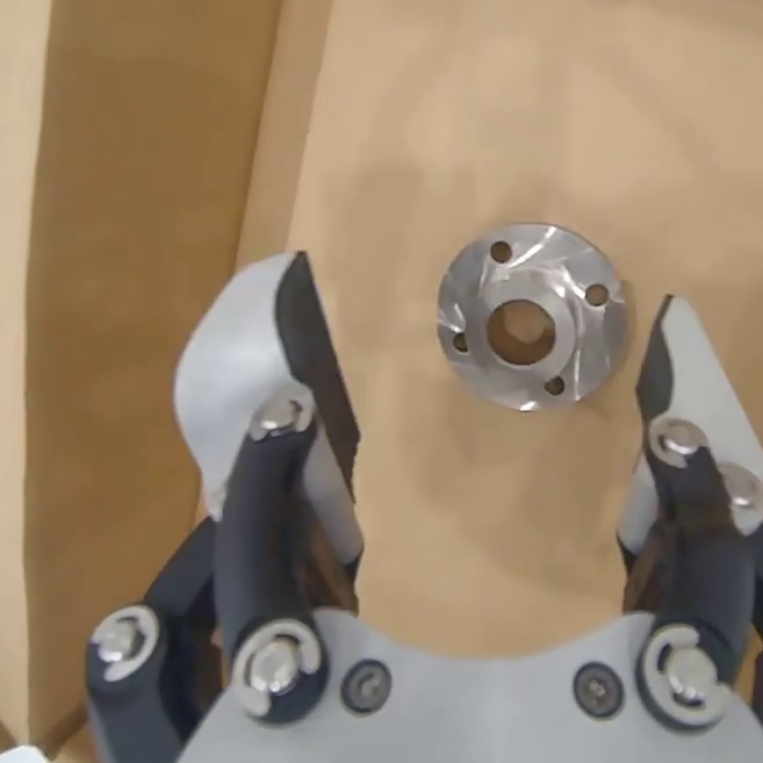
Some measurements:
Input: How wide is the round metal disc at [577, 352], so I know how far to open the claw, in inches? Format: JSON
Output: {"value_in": 2.2}
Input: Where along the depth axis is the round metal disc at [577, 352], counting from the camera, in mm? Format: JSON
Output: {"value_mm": 160}
